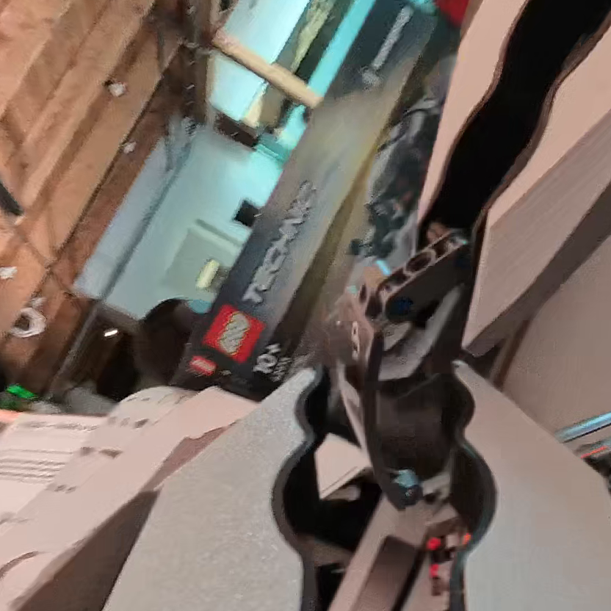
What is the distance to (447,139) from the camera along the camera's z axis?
0.14 metres

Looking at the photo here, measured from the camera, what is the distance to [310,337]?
54.2 centimetres

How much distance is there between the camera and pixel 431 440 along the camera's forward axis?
130 mm

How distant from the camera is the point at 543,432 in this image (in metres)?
0.10

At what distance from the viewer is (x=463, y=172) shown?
0.14 meters
